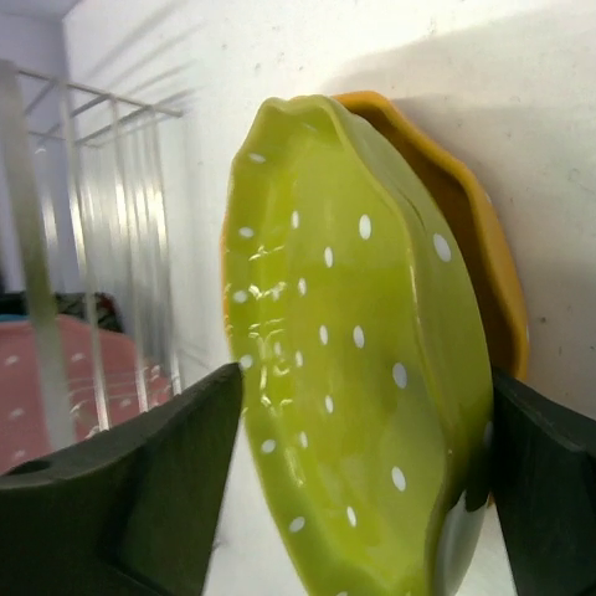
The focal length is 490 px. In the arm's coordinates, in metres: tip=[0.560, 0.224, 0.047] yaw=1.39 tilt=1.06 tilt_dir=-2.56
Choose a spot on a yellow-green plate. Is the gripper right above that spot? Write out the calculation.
Yellow-green plate: at (345, 360)
Going straight down, the gripper lands at: (399, 366)
Error right in the picture ~ -0.036 m
Error up in the picture ~ -0.008 m
Picture right, in the arm's axes = (cos(yaw), sin(yaw)) = (cos(1.39), sin(1.39)) = (0.180, 0.984)
Picture up, in the arm's axes = (-sin(yaw), cos(yaw)) = (-0.984, 0.180)
Move = error right * picture right + error up * picture up = -0.036 * (0.180, 0.984) + (-0.008) * (-0.984, 0.180) = (0.001, -0.037) m
Target = tip + move = (0.560, 0.224) + (0.001, -0.037) = (0.561, 0.187) m
Length of the move = sqrt(0.001**2 + (-0.037)**2) = 0.037 m
Lined up (within 0.02 m)? 0.037 >= 0.02, so no
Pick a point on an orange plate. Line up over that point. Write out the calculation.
Orange plate: at (497, 273)
Going straight down, the gripper lands at: (399, 366)
Error right in the picture ~ 0.028 m
Error up in the picture ~ 0.032 m
Picture right, in the arm's axes = (cos(yaw), sin(yaw)) = (cos(1.39), sin(1.39)) = (0.180, 0.984)
Picture up, in the arm's axes = (-sin(yaw), cos(yaw)) = (-0.984, 0.180)
Move = error right * picture right + error up * picture up = 0.028 * (0.180, 0.984) + 0.032 * (-0.984, 0.180) = (-0.026, 0.033) m
Target = tip + move = (0.560, 0.224) + (-0.026, 0.033) = (0.534, 0.257) m
Length of the move = sqrt((-0.026)**2 + 0.033**2) = 0.042 m
Lined up already (within 0.02 m)? 0.042 >= 0.02, so no
